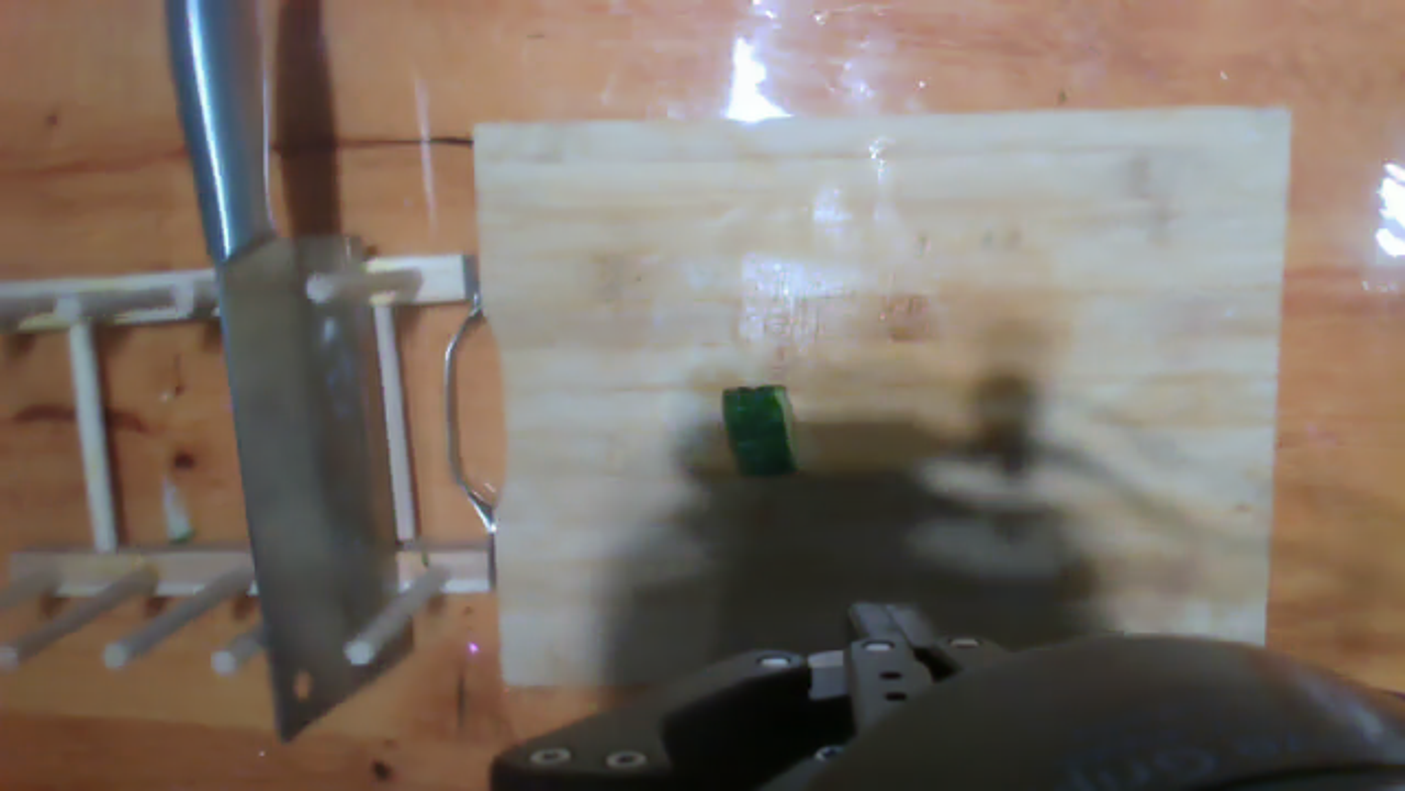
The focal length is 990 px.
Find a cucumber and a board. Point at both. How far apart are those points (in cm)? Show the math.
Cucumber: pixel (754, 405), depth ≈ 39.4 cm
Board: pixel (993, 277), depth ≈ 40.8 cm
Gap across the image ≈ 11.2 cm
Depth gap = 40.8 - 39.4 = 1.4 cm
Straight-line distance = √(gap across the image² + depth gap²) = √(11.2² + 1.4²) = 11.3 cm
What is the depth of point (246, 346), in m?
0.35
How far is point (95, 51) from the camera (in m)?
0.43
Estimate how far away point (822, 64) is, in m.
0.42
